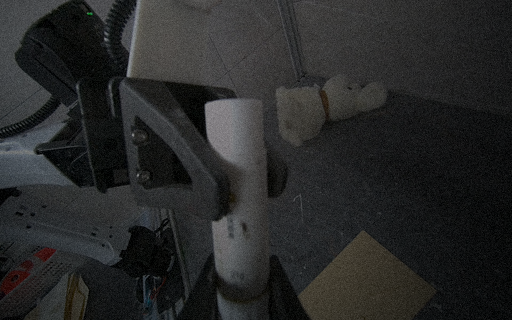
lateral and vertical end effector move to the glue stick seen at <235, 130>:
2mm left, then 68mm up
